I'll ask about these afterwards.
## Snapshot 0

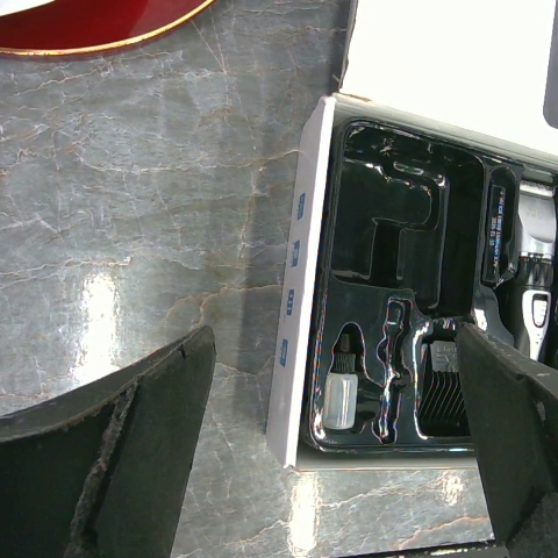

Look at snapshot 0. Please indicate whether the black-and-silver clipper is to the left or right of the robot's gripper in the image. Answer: right
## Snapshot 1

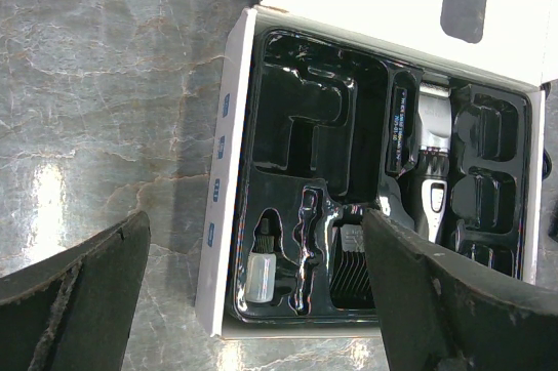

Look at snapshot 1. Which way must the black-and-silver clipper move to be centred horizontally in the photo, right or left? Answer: left
